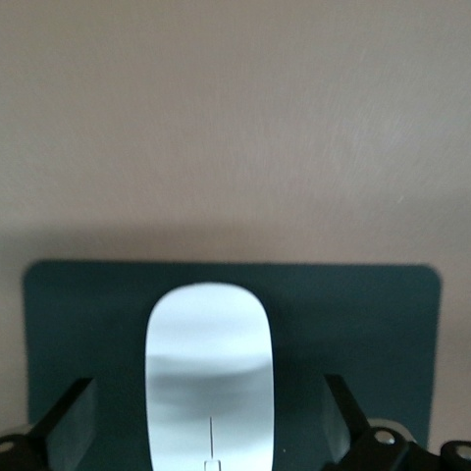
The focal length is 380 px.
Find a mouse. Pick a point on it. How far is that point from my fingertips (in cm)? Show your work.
Where the fingertips would meet: pixel (211, 383), depth ≈ 16.4 cm
Mouse: pixel (210, 378), depth ≈ 17.2 cm
Forward = object depth - fingertip depth = 17.2 - 16.4 = 0.8 cm
Right of the fingertips ≈ -0.1 cm
Down from the fingertips ≈ 0.0 cm
Straight-line distance = sqrt(forward^2 + right^2 + down^2) = sqrt(0.8^2 + (-0.1)^2 + 0.0^2) = 0.8 cm
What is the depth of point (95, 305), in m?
0.18
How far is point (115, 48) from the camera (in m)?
0.17
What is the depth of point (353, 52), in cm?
17.5
